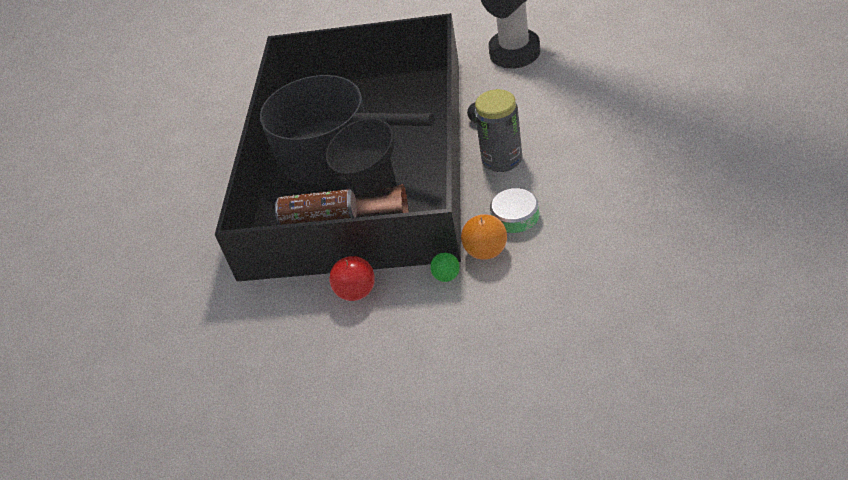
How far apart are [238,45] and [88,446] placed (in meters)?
1.093

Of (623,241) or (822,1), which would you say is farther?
(822,1)

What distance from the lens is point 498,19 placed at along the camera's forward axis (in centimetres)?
178.6

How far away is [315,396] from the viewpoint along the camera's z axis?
1318 mm

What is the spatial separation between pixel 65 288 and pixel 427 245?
0.683 meters

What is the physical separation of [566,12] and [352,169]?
72.2 centimetres

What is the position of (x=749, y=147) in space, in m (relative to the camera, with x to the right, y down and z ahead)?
(0.590, -0.168, 1.551)

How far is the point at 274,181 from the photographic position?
1.689 metres

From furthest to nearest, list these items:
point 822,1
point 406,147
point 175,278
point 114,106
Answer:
point 114,106 > point 822,1 > point 406,147 > point 175,278

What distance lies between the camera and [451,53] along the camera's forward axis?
169.4 centimetres

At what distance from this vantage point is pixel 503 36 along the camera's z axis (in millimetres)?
1806

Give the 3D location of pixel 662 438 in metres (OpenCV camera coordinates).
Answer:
(0.328, 0.273, 1.179)

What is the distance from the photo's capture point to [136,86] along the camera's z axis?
79.34 inches

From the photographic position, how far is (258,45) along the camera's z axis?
2058 mm

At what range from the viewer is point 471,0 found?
2.050 metres

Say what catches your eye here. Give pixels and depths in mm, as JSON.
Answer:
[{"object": "can", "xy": [316, 207], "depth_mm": 1462}, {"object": "pot", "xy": [316, 117], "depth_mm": 1783}]

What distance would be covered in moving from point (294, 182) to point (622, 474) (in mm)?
855

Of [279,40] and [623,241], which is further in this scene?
[279,40]
